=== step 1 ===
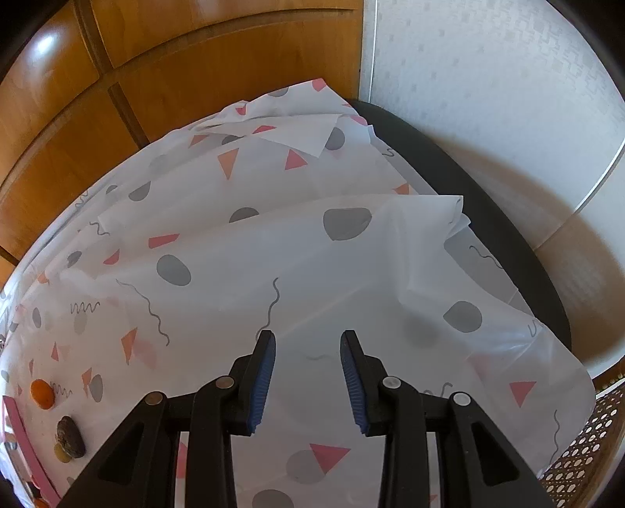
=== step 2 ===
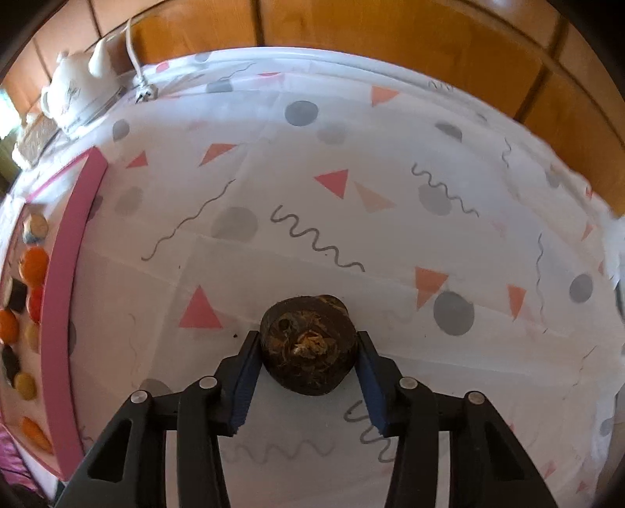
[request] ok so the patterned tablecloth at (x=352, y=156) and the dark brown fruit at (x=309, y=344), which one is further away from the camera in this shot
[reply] The patterned tablecloth.
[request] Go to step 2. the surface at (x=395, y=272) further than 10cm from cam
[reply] Yes.
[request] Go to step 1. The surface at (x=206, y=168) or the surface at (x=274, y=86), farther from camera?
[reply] The surface at (x=274, y=86).
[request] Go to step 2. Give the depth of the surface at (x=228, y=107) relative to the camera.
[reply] ~18.3cm.
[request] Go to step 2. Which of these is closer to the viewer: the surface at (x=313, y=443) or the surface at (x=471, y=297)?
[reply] The surface at (x=313, y=443).
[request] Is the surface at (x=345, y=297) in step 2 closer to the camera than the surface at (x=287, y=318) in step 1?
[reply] Yes.
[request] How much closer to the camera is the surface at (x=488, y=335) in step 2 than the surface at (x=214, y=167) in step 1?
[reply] 10.0cm.
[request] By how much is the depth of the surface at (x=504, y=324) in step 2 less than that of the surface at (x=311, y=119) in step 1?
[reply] 11.3cm.
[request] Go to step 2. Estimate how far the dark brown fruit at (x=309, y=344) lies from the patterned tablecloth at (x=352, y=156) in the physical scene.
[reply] ~14.5cm.
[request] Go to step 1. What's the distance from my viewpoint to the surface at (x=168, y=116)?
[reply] ~24.3cm.
